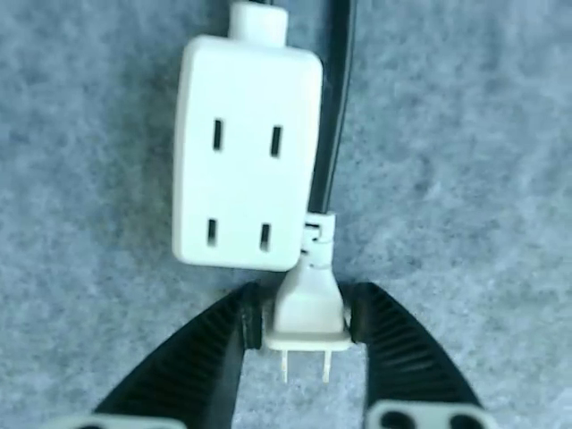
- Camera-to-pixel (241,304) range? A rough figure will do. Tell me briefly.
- Its depth is about 106 millimeters.
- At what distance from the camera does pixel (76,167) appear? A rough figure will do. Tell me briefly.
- It's 104 millimeters away.
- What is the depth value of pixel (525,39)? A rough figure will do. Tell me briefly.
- 97 millimeters.
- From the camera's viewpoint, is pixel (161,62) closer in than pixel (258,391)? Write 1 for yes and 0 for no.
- 1
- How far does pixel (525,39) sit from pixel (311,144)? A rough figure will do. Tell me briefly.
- About 59 millimeters, straight-line.
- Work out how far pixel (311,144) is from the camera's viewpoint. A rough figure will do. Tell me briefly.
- It's about 88 millimeters away.
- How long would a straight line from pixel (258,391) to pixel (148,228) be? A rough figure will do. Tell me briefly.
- Roughly 66 millimeters.
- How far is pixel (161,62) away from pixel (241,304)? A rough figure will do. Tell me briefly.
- That's roughly 63 millimeters.
